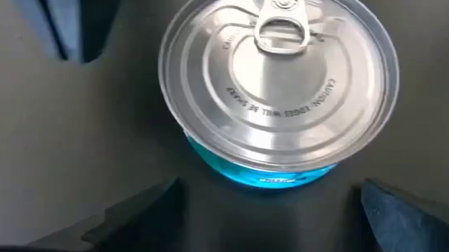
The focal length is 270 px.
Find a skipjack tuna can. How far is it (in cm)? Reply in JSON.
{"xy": [280, 86], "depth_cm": 8.3}
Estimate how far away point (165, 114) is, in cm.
11.3
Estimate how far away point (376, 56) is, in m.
0.088
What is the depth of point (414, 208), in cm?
7.7
